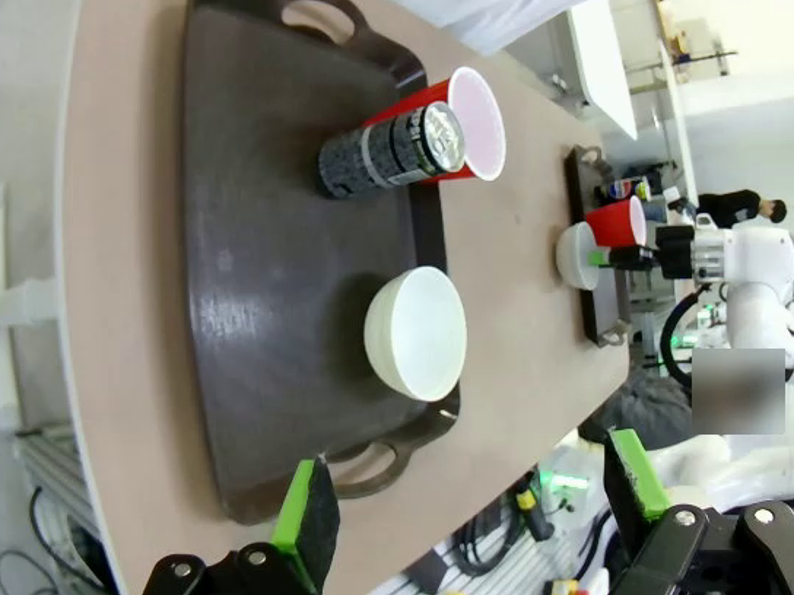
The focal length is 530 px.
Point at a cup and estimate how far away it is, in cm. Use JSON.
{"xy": [464, 92], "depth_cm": 50.3}
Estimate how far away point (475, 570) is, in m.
0.79
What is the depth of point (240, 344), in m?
0.34
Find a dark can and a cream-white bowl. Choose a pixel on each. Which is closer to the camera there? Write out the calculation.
Dark can: at (415, 145), depth ≈ 35.4 cm
Cream-white bowl: at (415, 320), depth ≈ 42.1 cm
Depths: 35.4 < 42.1
Answer: dark can
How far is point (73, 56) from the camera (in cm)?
24.6
